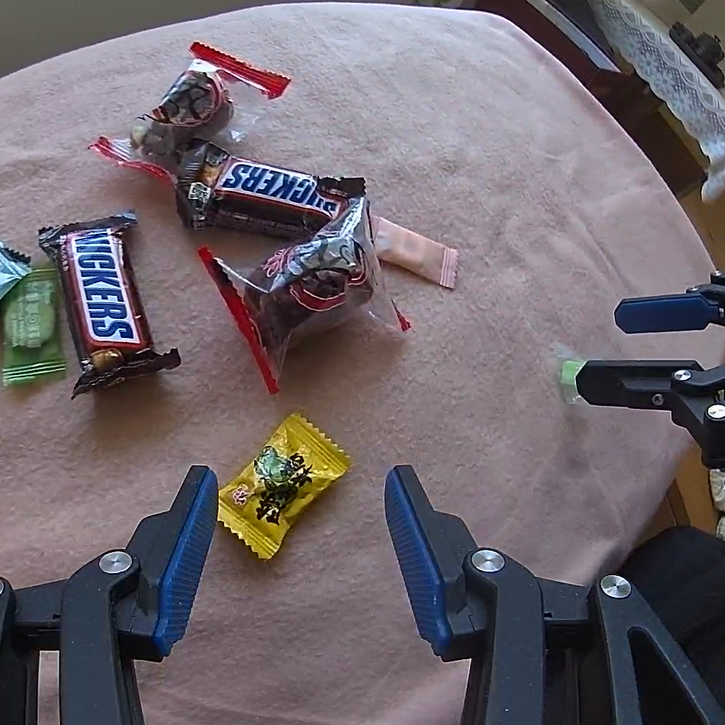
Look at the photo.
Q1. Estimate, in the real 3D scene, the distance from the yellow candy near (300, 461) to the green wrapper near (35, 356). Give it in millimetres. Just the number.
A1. 103

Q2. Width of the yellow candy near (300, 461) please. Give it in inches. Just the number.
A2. 1

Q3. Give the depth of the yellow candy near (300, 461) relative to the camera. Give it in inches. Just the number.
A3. 6

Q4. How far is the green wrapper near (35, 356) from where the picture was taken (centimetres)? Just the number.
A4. 14

